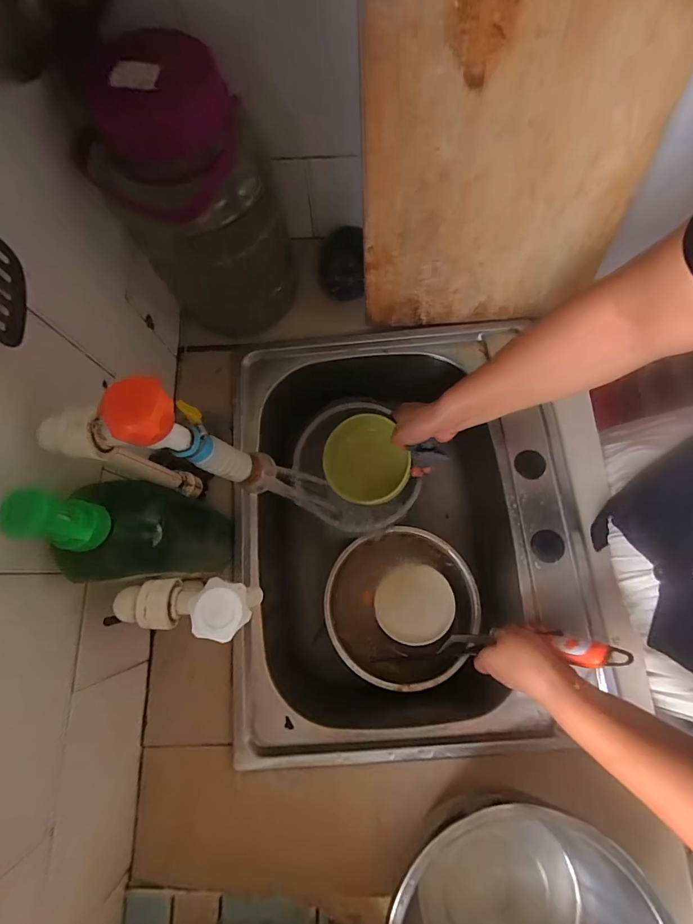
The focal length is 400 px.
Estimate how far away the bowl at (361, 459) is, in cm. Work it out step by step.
Endpoints: (367, 412), (367, 506)
Physical size ~ 13.6 cm
Apparent size = 506 - 412 = 94 px
Depth = focal length * physical size / apparent size = 400 * 13.6 / 94 = 57.9 cm
